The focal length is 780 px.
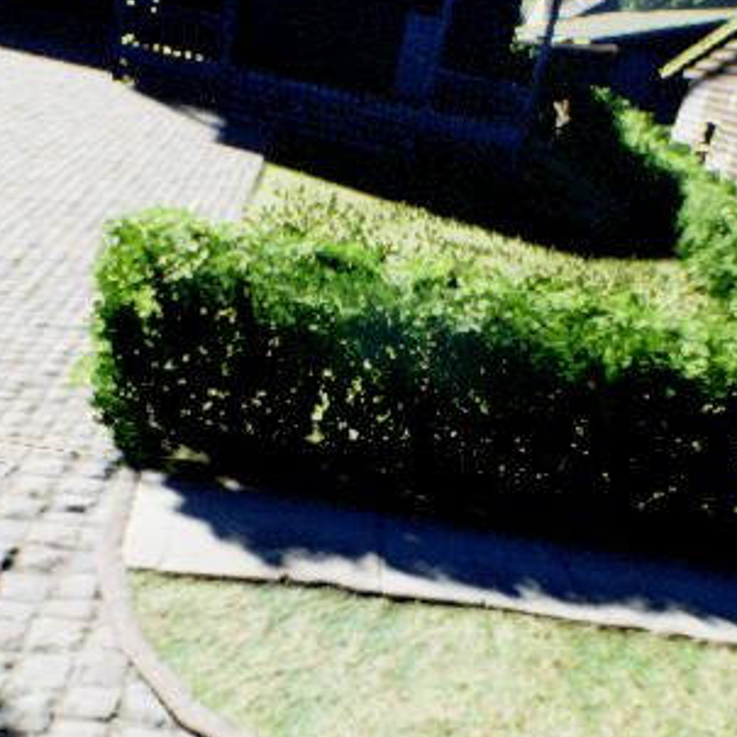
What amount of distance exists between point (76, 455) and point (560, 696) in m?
4.51

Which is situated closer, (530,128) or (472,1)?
(472,1)

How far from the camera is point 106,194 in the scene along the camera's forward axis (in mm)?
12994

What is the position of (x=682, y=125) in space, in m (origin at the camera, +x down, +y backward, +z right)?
(-7.35, -25.54, 9.80)

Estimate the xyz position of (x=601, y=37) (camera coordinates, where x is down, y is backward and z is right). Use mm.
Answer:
(-11283, -29092, 8171)

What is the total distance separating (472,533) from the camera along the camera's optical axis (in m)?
6.81

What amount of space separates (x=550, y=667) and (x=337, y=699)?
5.38 ft

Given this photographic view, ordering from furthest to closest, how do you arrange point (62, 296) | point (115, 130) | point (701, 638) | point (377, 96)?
point (377, 96) → point (115, 130) → point (62, 296) → point (701, 638)

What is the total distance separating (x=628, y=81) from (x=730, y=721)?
94.9 ft

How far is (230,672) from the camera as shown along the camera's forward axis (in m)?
4.70

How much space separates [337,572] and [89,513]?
2007mm

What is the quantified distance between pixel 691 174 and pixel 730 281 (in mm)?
4811

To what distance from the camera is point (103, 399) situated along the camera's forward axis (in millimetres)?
6997

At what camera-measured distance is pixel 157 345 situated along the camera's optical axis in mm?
6634

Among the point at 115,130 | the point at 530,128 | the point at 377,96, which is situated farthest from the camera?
the point at 530,128

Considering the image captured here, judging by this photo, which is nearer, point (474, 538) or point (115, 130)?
point (474, 538)

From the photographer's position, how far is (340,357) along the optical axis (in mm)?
6534

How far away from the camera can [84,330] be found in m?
8.88

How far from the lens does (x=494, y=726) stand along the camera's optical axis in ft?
15.5

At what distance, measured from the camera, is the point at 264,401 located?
21.8 feet

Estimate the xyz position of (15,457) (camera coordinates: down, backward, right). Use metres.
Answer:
(0.79, -6.61, -2.99)

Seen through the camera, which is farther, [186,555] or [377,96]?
[377,96]

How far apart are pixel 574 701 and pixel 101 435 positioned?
4707 millimetres
